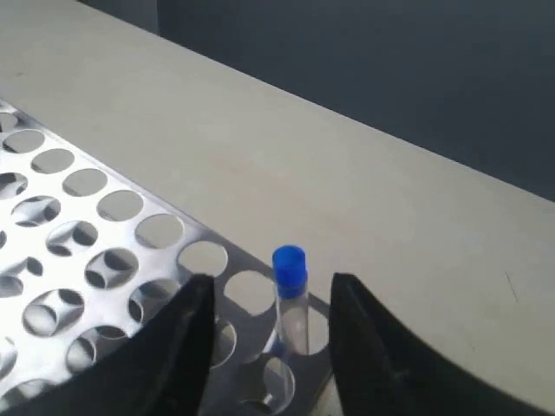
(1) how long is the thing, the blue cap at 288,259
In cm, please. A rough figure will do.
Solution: approximately 2 cm
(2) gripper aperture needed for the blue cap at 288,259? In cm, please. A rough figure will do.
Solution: approximately 1 cm
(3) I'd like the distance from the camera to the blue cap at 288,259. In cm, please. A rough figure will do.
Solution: approximately 15 cm
